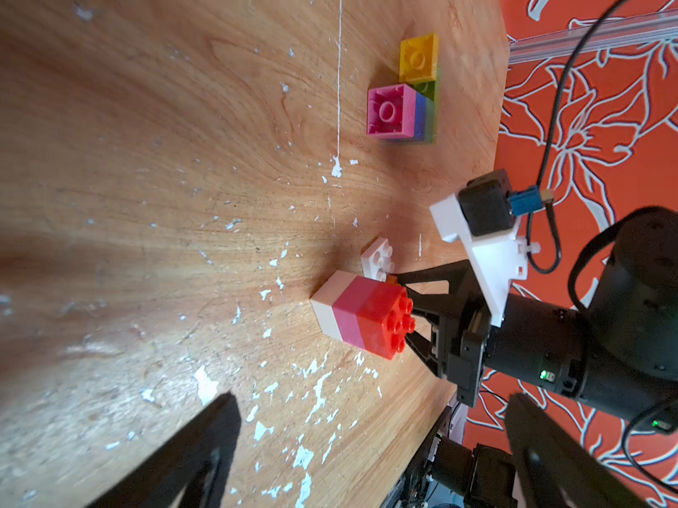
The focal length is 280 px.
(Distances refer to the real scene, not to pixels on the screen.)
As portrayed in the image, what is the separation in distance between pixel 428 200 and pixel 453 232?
0.160 metres

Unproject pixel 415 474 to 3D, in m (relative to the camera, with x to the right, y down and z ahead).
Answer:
(0.115, 0.304, 0.418)

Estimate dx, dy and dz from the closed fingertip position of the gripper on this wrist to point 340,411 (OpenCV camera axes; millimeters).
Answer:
(-9, 76, 149)

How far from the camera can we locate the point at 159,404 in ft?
0.436

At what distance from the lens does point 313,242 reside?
0.190 meters

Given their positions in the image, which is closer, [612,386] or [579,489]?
[579,489]

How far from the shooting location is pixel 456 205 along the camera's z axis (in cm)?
17.5

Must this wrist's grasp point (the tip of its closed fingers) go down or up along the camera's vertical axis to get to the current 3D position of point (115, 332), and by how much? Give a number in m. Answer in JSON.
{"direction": "up", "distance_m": 0.021}

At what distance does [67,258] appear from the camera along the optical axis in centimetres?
10.3

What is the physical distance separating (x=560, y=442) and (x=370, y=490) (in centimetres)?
31.8

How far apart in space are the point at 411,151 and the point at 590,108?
0.585 metres

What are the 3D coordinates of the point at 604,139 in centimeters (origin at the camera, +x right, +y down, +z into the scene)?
(57.0, -23.0, 54.2)

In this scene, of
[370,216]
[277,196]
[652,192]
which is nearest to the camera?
[277,196]

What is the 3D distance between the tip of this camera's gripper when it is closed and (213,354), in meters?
0.088

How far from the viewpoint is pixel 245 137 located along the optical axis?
14.3 cm

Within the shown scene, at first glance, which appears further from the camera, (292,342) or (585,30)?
(585,30)

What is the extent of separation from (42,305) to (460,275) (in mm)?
234

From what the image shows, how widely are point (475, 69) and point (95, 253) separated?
19.54 inches

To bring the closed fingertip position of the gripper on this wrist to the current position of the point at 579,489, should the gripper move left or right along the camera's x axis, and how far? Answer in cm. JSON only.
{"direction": "right", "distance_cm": 4.1}

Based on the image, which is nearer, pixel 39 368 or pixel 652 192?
pixel 39 368

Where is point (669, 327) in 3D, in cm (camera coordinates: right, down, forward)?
(15.6, 3.3, 11.8)

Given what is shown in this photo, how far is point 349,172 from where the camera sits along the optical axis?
20.9 cm

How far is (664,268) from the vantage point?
0.118 meters

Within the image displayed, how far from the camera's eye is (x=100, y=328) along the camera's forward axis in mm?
113

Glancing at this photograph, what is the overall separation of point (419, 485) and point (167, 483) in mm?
482

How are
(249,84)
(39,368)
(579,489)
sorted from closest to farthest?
(579,489) < (39,368) < (249,84)

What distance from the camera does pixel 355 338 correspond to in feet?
0.611
